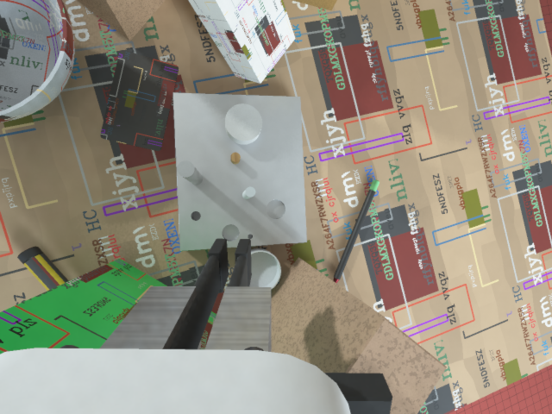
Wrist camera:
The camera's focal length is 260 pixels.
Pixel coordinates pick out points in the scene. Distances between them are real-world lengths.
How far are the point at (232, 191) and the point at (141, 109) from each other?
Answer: 0.117 meters
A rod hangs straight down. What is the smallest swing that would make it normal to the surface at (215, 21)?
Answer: 90 deg
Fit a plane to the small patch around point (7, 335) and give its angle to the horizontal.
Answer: 90 deg
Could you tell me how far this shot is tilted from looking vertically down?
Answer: 10 deg
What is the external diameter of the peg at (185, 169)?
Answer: 0.012 meters
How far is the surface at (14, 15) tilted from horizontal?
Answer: 47 deg
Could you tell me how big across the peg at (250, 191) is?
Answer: 0.008 meters
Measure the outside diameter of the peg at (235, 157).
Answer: 0.009 meters
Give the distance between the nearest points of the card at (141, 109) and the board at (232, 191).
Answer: 0.004 meters
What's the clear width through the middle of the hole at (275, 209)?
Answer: 0.019 meters
